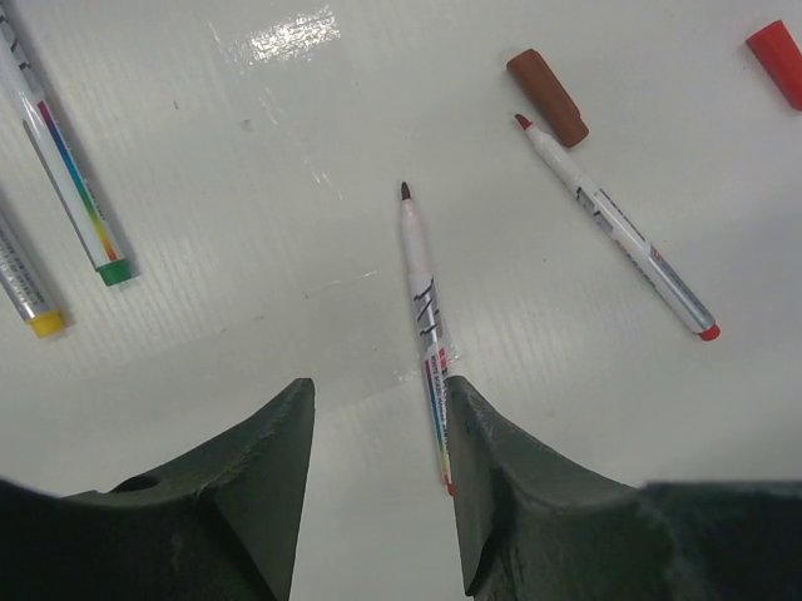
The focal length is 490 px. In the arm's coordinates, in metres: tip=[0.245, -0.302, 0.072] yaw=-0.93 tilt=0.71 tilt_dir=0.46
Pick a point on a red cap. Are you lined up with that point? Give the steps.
Red cap: at (772, 44)
Going straight down, the gripper lands at: (365, 348)
Offset right in the picture ≈ 0.168 m
Offset up in the picture ≈ 0.125 m
Picture right, in the arm's axes = (cos(yaw), sin(yaw)) = (cos(-0.93), sin(-0.93)) = (0.598, -0.802)
Picture up, in the arm's axes = (-sin(yaw), cos(yaw)) = (0.802, 0.598)
Move = offset right × picture right + offset up × picture up = 0.168 × (0.598, -0.802) + 0.125 × (0.802, 0.598) = (0.201, -0.060) m
Goal = tip + move = (0.245, -0.302) + (0.201, -0.060) = (0.446, -0.362) m
Length of the move = √(0.201² + (-0.060)²) = 0.210 m
Lined up (within 0.02 m)? 0.210 ≥ 0.02, so no
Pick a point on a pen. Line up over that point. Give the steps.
Pen: at (592, 197)
Going straight down, the gripper lands at: (365, 348)
Offset right in the picture ≈ 0.092 m
Offset up in the picture ≈ 0.062 m
Picture right, in the arm's axes = (cos(yaw), sin(yaw)) = (cos(-0.93), sin(-0.93)) = (0.598, -0.802)
Picture up, in the arm's axes = (-sin(yaw), cos(yaw)) = (0.802, 0.598)
Move = offset right × picture right + offset up × picture up = 0.092 × (0.598, -0.802) + 0.062 × (0.802, 0.598) = (0.105, -0.037) m
Goal = tip + move = (0.245, -0.302) + (0.105, -0.037) = (0.350, -0.339) m
Length of the move = √(0.105² + (-0.037)²) = 0.111 m
Already lined up (within 0.02 m)? 0.111 ≥ 0.02, so no
